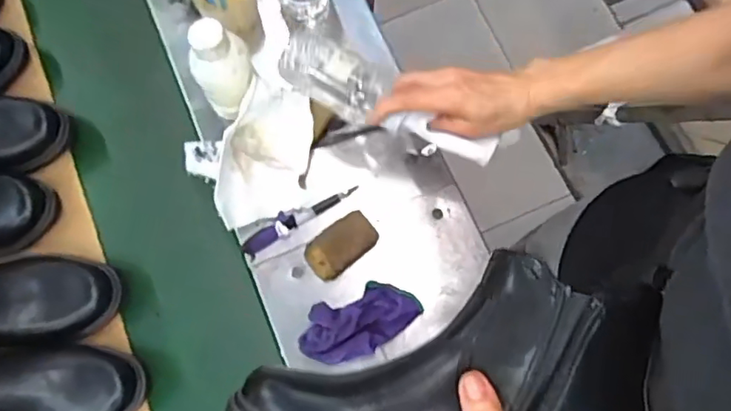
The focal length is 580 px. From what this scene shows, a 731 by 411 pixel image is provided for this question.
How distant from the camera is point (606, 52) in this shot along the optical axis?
0.463m

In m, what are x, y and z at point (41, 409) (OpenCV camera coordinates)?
(-0.309, 0.194, 0.549)

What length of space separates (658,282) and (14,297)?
564mm

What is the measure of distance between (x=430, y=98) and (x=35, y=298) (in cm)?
42.9

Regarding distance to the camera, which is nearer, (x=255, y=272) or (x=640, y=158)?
(x=255, y=272)

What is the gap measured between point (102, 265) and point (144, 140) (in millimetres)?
261

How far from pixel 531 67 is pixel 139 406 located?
48.7 centimetres

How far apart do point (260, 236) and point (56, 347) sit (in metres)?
0.220

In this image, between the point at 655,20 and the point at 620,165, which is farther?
the point at 655,20

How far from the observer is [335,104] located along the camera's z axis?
550 millimetres

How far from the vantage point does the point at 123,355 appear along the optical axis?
1.907ft

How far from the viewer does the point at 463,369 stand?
0.326 meters

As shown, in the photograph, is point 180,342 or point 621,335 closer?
point 621,335

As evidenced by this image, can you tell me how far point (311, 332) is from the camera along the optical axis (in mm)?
525

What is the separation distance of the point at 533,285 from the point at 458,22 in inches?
54.12

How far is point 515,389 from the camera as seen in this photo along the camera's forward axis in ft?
1.060

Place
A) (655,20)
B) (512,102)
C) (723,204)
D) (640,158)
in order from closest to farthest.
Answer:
1. (723,204)
2. (512,102)
3. (640,158)
4. (655,20)

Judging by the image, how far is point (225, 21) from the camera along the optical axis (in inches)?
24.12

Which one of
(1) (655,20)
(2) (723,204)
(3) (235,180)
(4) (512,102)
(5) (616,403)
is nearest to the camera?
(2) (723,204)

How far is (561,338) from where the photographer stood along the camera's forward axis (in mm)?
325

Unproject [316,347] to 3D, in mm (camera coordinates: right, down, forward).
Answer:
(-45, 130, 525)

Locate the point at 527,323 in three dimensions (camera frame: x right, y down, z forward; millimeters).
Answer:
(92, 67, 328)

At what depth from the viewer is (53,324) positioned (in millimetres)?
563
